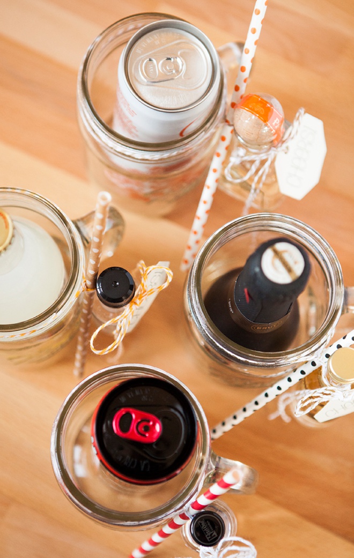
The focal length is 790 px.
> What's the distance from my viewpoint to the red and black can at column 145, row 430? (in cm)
The camera is 39.8 cm from the red and black can at column 145, row 430.
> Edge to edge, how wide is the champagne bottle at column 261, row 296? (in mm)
Just about 63 mm.
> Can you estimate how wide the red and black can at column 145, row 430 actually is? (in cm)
Approximately 5.4 cm.
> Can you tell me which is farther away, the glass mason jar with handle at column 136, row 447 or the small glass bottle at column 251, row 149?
The small glass bottle, I'd say.
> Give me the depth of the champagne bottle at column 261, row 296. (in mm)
The camera is 403 mm from the champagne bottle at column 261, row 296.
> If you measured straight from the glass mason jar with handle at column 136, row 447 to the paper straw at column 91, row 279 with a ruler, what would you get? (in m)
roughly 0.093 m
